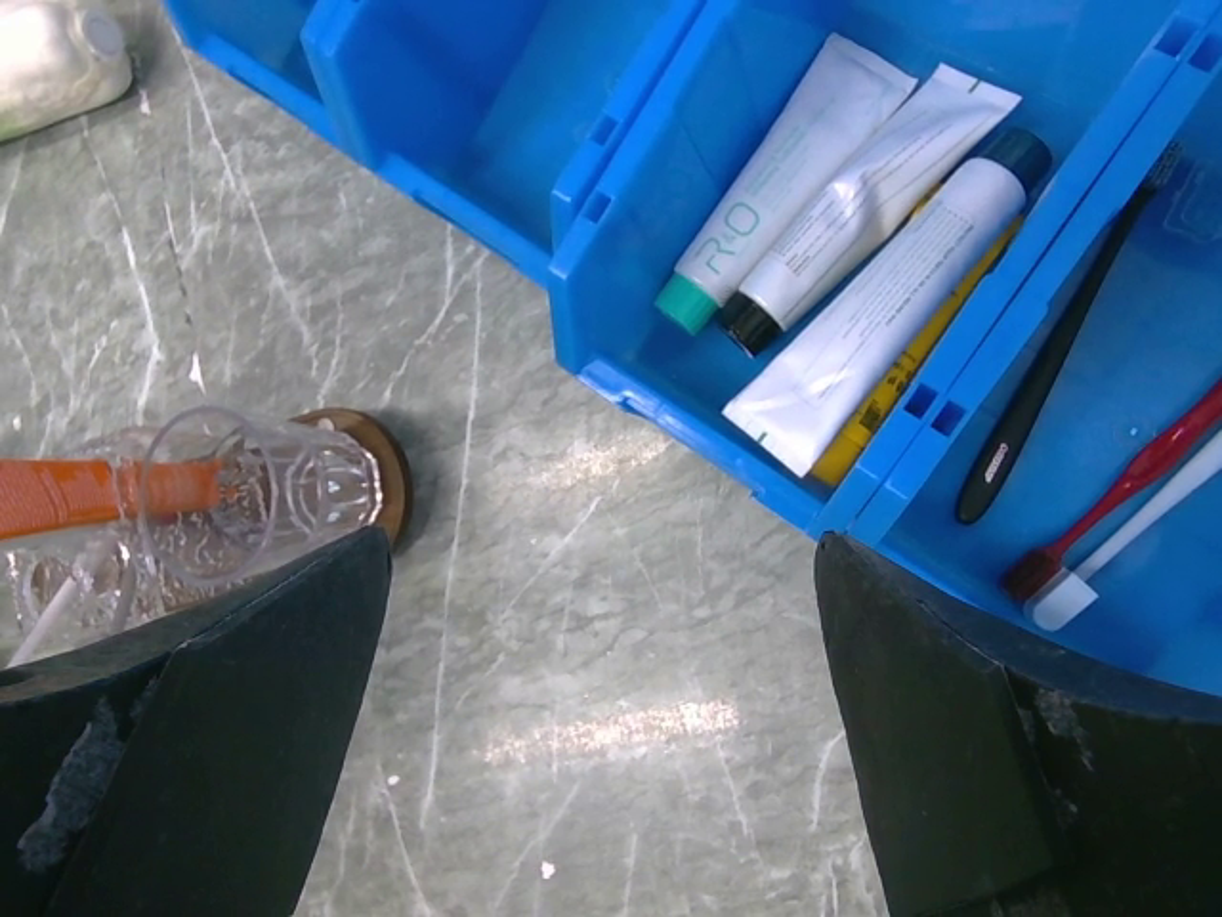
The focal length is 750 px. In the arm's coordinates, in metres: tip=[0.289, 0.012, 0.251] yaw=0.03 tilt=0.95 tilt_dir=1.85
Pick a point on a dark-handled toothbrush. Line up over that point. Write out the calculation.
Dark-handled toothbrush: pixel (995, 463)
Spot straight below the gripper: (760, 511)
Offset right in the image ≈ 0.098 m
Offset up in the image ≈ 0.021 m
Image right, in the arm's axes = (cos(yaw), sin(yaw)) = (cos(0.03), sin(0.03)) = (1.000, 0.030)
Image up, in the arm's axes = (-sin(yaw), cos(yaw)) = (-0.030, 1.000)
Move = offset right × image right + offset up × image up = 0.098 × (1.000, 0.030) + 0.021 × (-0.030, 1.000) = (0.097, 0.024) m
New position = tip + move = (0.289, 0.012) + (0.097, 0.024) = (0.386, 0.036) m
Length of the move = √(0.097² + 0.024²) = 0.100 m
Lined up already (within 0.02 m)? 0.100 ≥ 0.02, so no
